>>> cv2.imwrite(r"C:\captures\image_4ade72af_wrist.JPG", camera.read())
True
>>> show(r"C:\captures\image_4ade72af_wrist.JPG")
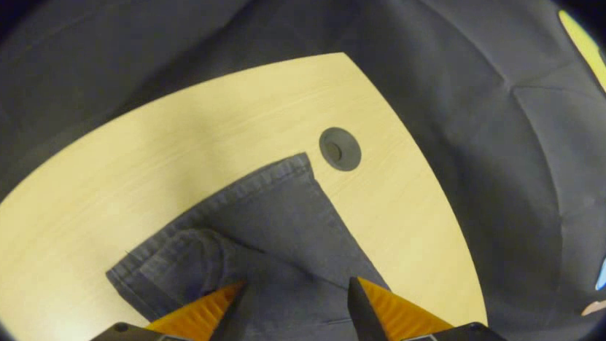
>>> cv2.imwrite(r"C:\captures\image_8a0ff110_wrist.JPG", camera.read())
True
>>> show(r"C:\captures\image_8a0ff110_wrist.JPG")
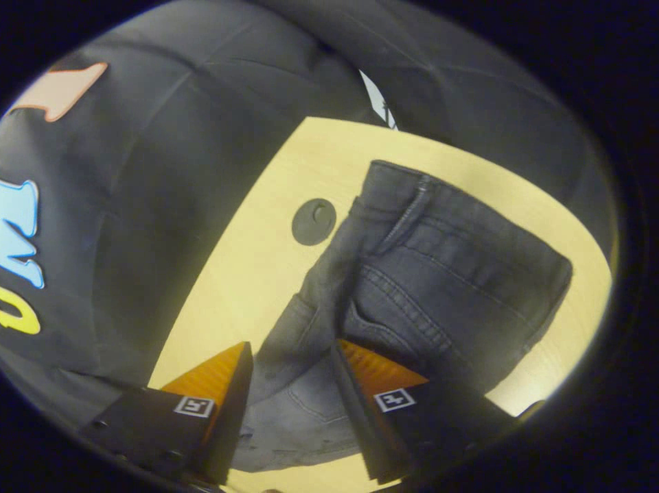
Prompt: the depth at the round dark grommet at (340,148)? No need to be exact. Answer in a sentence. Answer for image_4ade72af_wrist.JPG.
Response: It's roughly 31 centimetres from the lens.

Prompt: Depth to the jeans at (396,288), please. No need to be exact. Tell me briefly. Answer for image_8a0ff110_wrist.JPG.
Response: 15 centimetres, roughly.

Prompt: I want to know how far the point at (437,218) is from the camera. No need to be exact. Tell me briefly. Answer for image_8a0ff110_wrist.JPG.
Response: Estimated at 15 centimetres.

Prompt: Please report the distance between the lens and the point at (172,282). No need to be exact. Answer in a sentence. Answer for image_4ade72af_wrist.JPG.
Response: I'd say 16 centimetres.

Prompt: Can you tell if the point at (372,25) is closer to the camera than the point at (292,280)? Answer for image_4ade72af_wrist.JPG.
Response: nope

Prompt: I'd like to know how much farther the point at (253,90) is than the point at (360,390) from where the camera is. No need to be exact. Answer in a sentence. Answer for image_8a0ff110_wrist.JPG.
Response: The point at (253,90) is 22 centimetres farther back.

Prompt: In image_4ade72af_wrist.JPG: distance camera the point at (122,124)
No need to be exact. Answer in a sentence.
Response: I'd say 19 centimetres.

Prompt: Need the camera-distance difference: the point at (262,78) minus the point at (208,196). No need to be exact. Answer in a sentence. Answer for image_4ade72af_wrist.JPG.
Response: The point at (262,78) sits 8 centimetres further back.

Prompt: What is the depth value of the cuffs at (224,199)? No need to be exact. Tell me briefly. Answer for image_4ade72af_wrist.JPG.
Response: 22 centimetres from the camera.

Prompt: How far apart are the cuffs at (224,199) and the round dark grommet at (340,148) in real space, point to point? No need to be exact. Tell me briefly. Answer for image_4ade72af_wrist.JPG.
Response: 17 centimetres

